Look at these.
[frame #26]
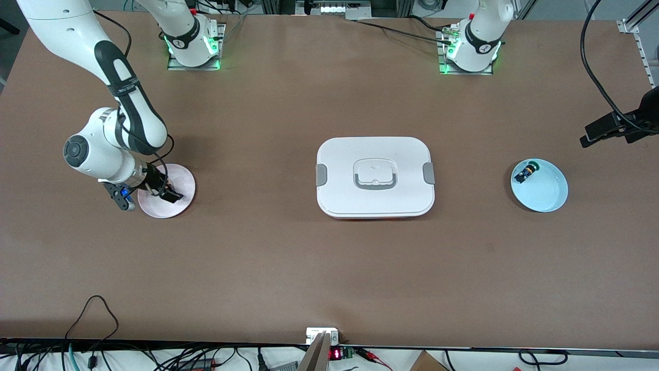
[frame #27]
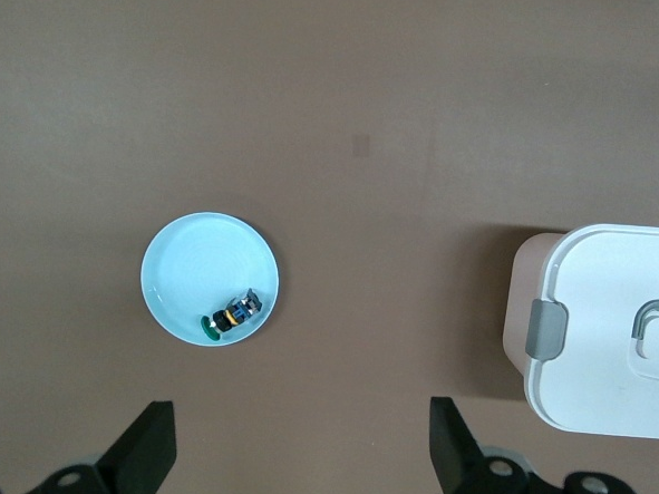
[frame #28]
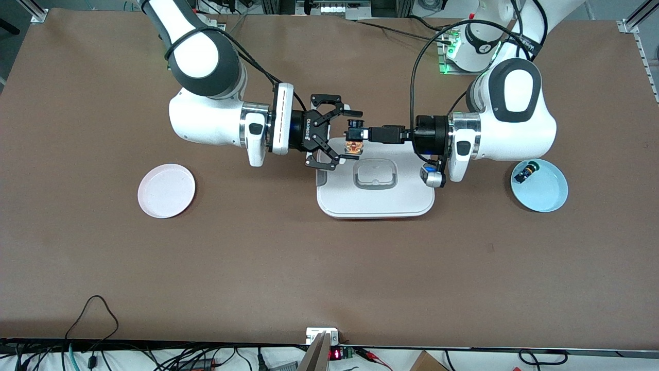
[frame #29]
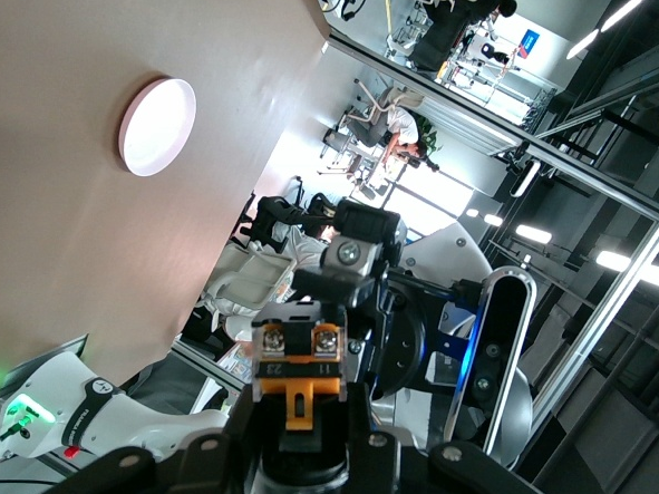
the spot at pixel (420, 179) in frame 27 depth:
0.585 m.
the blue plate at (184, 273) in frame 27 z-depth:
0.595 m.
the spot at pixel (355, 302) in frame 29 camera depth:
0.162 m.
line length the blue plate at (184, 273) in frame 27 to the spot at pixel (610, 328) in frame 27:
0.520 m.
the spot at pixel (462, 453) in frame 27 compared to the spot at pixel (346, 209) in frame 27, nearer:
The spot at pixel (462, 453) in frame 27.
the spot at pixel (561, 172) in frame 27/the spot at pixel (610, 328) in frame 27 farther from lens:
The spot at pixel (561, 172) in frame 27.
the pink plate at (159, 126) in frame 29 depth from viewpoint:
0.744 m.
